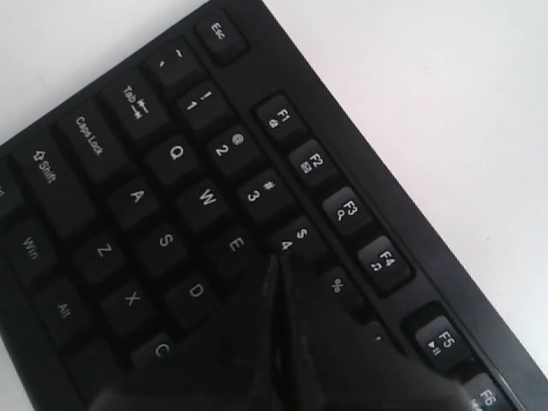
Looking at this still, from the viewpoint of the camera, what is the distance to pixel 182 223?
0.142 m

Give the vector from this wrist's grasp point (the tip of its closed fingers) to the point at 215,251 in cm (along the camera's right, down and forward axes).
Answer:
(-2.1, -1.3, 1.9)

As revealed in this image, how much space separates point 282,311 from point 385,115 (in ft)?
0.311

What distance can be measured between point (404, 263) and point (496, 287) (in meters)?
0.044

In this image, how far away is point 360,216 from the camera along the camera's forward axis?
5.35 inches

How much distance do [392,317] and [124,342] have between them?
0.282 ft

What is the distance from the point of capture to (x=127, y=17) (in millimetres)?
177

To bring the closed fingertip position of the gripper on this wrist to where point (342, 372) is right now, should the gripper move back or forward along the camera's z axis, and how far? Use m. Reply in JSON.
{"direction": "back", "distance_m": 0.061}

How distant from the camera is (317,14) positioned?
0.171m

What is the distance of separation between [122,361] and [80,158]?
2.75 inches

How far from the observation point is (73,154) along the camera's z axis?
0.492ft

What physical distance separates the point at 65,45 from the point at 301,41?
9.8cm

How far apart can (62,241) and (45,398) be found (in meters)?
0.053

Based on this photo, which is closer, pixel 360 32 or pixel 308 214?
pixel 308 214

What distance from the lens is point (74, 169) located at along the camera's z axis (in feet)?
0.487

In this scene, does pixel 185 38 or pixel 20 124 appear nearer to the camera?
pixel 185 38

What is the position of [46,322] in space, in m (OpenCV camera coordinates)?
(-0.076, 0.045, 0.143)

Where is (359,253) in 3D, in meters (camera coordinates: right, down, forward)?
(0.027, 0.021, 0.134)

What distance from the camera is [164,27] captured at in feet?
0.574

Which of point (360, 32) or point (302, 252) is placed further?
point (360, 32)

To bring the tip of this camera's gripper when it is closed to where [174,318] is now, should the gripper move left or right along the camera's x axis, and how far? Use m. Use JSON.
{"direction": "left", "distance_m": 0.034}

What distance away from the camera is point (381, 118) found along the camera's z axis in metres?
0.163

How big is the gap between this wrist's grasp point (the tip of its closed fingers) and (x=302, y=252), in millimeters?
22

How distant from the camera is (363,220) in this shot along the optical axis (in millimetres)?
136

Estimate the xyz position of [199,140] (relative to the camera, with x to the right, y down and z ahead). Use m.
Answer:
(-0.025, -0.016, 0.145)
